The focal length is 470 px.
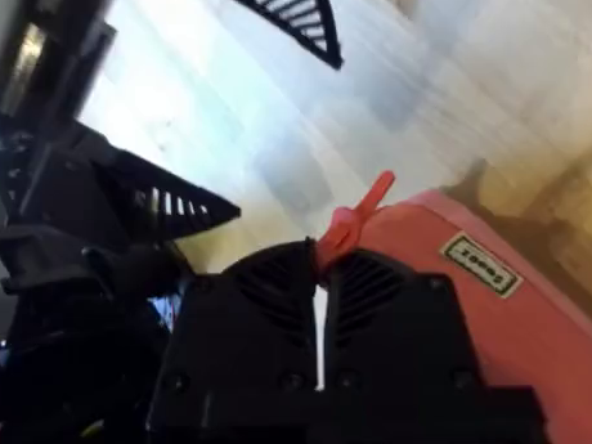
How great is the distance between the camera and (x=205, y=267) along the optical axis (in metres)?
0.430

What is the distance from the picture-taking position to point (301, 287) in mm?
152

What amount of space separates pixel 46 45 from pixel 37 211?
8.3 cm

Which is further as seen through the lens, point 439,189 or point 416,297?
point 439,189

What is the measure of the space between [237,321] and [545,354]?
162mm

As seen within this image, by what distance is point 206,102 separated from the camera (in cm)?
39.5

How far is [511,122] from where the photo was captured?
0.244 metres

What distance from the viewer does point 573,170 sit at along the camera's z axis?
22.9 cm

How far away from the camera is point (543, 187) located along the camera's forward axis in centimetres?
23.9

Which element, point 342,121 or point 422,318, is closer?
point 422,318

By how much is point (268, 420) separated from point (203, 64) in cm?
34.4

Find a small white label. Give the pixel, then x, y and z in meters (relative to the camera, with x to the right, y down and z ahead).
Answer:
(476,263), at (0.088, 0.020, 0.226)

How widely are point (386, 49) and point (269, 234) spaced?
0.164 meters

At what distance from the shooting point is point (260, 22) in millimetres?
345

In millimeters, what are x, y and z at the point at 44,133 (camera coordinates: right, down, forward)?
(-110, -39, 209)

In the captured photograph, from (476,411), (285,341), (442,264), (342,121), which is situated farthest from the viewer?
(342,121)

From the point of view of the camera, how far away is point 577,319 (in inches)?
8.76

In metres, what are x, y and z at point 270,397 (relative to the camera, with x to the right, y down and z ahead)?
(-0.006, 0.039, 0.105)
